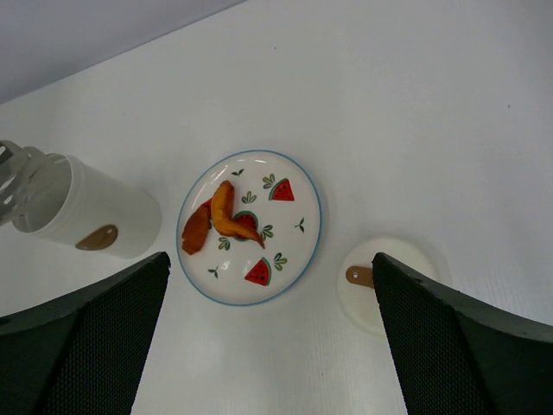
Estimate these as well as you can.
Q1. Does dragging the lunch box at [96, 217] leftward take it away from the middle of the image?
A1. Yes.

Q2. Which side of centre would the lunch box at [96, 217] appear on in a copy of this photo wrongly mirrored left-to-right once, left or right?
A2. Right.

